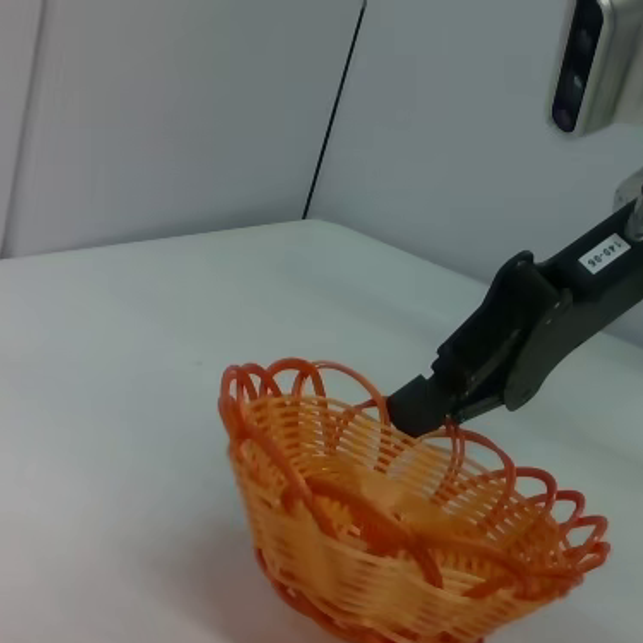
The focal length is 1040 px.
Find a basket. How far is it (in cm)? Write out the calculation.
Location: (405, 582)
Edge pixels: (230, 446), (543, 602)
Size in pixels = sqrt((543 - 230)**2 + (602 - 446)**2) = 350 px
Real size ~ 10.4 cm
Distance = focal length * real size / size in pixels = 1040 * 10.4 / 350 = 30.9 cm
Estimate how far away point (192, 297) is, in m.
0.609
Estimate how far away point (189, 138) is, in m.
0.674
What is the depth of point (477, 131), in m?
0.808
